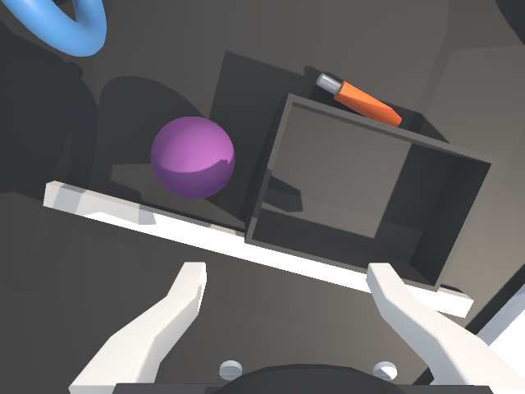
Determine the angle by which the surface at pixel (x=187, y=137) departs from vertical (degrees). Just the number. 55
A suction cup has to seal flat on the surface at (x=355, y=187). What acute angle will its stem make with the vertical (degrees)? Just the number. 0
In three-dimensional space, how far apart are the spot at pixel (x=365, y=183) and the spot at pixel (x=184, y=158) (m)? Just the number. 0.091
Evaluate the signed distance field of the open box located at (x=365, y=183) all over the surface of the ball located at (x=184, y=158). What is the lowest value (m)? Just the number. 0.013
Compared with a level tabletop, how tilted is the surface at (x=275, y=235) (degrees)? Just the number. 90
